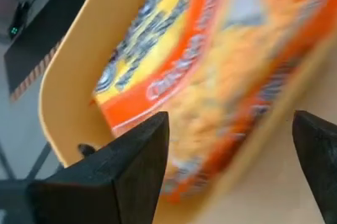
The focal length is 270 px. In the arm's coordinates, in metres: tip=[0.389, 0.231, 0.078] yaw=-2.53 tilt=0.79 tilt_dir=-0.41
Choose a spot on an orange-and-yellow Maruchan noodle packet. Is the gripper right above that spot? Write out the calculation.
Orange-and-yellow Maruchan noodle packet: pixel (206, 70)
Where the gripper would land: (249, 132)
Error right in the picture ≈ -0.017 m
Error up in the picture ≈ 0.029 m
Picture right, in the arm's axes = (cos(yaw), sin(yaw)) = (cos(-2.53), sin(-2.53)) = (-0.819, -0.574)
Picture up, in the arm's axes = (-sin(yaw), cos(yaw)) = (0.574, -0.819)
Move = error right × picture right + error up × picture up = -0.017 × (-0.819, -0.574) + 0.029 × (0.574, -0.819) = (0.031, -0.014) m
Goal = tip + move = (0.389, 0.231) + (0.031, -0.014) = (0.420, 0.217) m
Length of the move = √(0.031² + (-0.014)²) = 0.034 m
Lined up (within 0.02 m)? 0.034 ≥ 0.02, so no
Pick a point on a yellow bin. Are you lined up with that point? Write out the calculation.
Yellow bin: pixel (71, 70)
Where the gripper would land: (249, 132)
Error right in the picture ≈ -0.119 m
Error up in the picture ≈ 0.047 m
Picture right, in the arm's axes = (cos(yaw), sin(yaw)) = (cos(-2.53), sin(-2.53)) = (-0.819, -0.574)
Picture up, in the arm's axes = (-sin(yaw), cos(yaw)) = (0.574, -0.819)
Move = error right × picture right + error up × picture up = -0.119 × (-0.819, -0.574) + 0.047 × (0.574, -0.819) = (0.124, 0.030) m
Goal = tip + move = (0.389, 0.231) + (0.124, 0.030) = (0.513, 0.261) m
Length of the move = √(0.124² + 0.030²) = 0.128 m
Lined up (within 0.02 m)? 0.128 ≥ 0.02, so no
